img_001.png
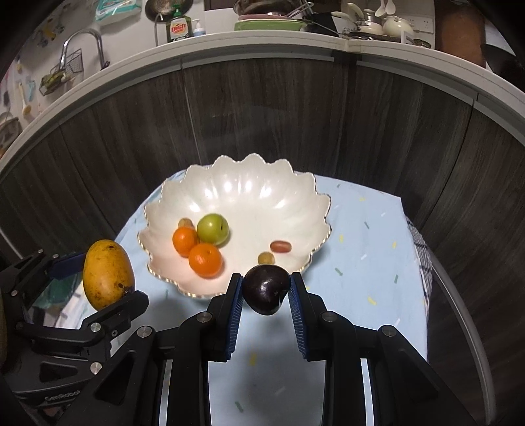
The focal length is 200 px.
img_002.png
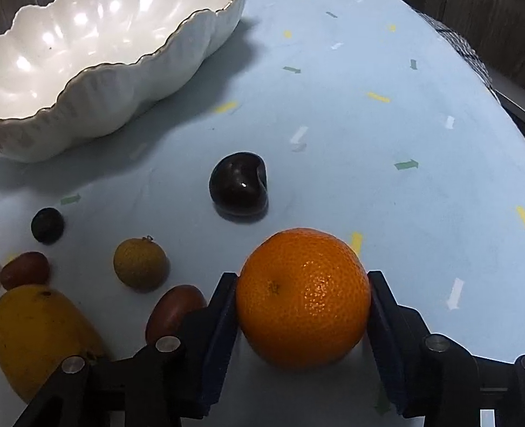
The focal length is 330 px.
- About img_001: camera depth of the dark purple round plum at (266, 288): 10cm
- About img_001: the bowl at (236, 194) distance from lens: 38cm
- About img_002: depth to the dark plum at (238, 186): 14cm
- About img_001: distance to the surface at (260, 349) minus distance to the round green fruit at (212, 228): -7cm
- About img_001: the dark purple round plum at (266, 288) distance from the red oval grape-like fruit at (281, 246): 18cm
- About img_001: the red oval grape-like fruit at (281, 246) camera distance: 29cm
